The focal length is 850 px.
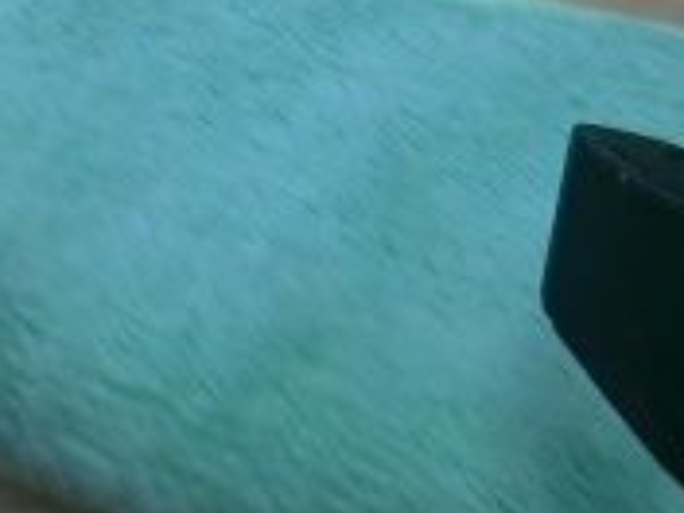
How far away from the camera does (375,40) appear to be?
17.4 centimetres

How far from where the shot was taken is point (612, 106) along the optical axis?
0.579 feet

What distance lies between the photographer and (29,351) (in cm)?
12.7

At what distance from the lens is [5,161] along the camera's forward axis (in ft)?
0.471

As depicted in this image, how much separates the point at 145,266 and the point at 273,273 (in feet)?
0.071

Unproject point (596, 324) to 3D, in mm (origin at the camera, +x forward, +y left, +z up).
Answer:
(96, -26, -7)

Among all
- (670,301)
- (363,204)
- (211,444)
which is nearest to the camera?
(670,301)

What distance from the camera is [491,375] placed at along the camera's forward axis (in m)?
0.145

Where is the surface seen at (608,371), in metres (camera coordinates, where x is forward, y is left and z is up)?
(0.095, -0.027, -0.012)

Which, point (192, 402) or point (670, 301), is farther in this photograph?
point (192, 402)

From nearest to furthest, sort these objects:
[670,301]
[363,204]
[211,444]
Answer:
[670,301] < [211,444] < [363,204]

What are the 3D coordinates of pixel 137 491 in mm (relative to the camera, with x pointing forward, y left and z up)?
(125, 30, -35)

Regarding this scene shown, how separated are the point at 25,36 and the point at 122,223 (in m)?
0.047

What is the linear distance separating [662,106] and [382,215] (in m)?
0.064

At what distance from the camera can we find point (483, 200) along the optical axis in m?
0.161

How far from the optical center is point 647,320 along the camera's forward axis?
89 millimetres

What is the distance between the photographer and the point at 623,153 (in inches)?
3.66

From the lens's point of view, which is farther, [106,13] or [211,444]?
[106,13]

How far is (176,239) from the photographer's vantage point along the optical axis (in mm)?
144

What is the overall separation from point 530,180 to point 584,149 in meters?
0.069

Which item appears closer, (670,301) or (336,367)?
(670,301)

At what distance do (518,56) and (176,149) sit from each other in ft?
0.241

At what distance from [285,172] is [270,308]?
28mm
